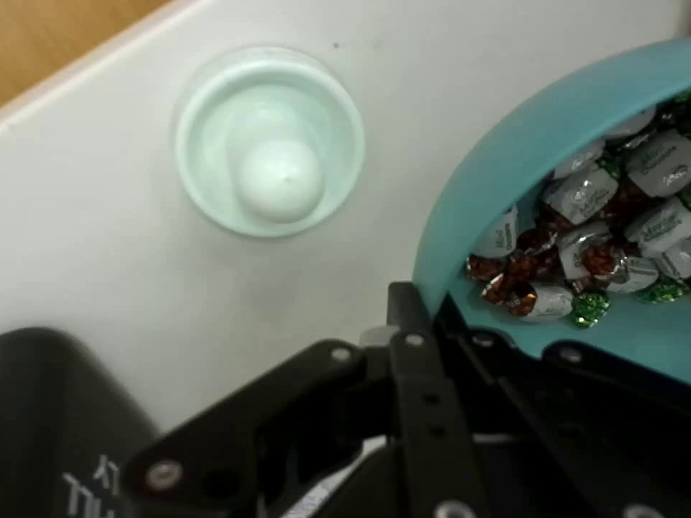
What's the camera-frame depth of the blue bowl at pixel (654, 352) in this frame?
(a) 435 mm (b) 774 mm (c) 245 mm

c

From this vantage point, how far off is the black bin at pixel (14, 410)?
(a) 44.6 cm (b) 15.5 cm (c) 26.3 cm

c

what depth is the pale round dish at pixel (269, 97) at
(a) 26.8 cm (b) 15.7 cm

a

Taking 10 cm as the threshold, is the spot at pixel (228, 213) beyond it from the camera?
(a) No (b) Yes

b

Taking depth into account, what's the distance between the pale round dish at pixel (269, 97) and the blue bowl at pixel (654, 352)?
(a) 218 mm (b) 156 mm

a

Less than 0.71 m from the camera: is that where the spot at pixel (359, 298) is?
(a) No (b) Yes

b

